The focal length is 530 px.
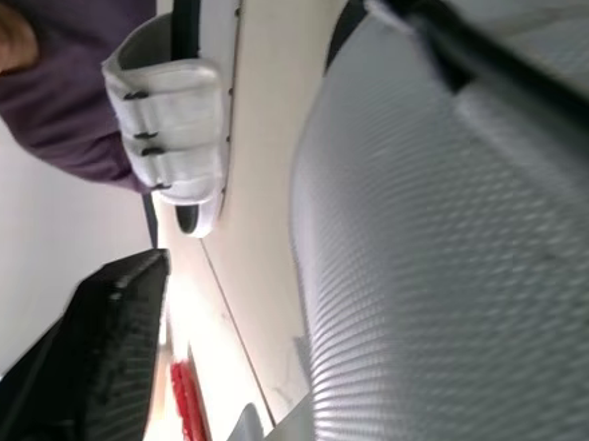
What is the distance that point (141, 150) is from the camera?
1.119 ft

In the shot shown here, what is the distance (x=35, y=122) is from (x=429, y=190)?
3.117ft

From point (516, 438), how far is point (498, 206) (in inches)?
1.23

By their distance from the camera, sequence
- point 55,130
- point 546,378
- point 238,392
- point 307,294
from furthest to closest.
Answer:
point 55,130 → point 238,392 → point 307,294 → point 546,378

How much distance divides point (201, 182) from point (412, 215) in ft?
0.944

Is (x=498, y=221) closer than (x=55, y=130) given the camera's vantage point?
Yes

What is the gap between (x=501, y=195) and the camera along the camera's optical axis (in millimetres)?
77

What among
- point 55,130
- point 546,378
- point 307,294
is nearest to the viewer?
point 546,378

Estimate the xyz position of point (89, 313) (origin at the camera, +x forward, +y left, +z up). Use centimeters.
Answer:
(7.1, 2.9, -1.3)

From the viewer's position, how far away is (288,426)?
4.83 inches

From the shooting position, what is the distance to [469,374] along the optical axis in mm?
75

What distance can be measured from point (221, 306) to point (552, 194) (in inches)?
13.99

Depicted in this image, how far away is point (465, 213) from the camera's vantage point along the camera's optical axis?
3.14 inches

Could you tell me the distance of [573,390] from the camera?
6.9 cm

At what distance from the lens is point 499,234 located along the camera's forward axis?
0.076m

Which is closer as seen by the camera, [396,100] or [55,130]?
[396,100]

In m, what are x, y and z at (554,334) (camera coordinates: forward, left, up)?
(0.071, -0.034, -0.015)

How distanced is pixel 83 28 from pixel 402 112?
2.928 ft

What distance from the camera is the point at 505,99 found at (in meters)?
0.072

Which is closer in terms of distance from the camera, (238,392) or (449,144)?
(449,144)

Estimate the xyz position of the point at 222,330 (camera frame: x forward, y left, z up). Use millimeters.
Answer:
(409, 57, -87)

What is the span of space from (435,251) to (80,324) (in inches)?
2.07

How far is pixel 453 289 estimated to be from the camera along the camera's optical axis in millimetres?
78
